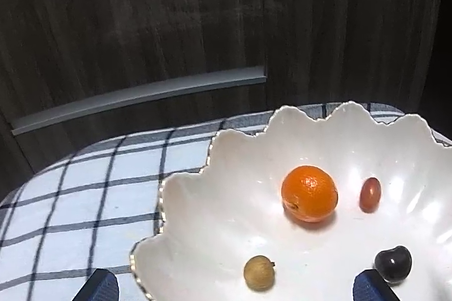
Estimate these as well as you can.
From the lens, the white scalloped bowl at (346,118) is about 27 centimetres away.
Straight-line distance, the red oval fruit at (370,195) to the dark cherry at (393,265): 7 centimetres.
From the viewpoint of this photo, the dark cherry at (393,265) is 20 centimetres away.
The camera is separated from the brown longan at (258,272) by 21 centimetres.
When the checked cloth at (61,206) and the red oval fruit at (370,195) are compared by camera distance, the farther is the checked cloth.
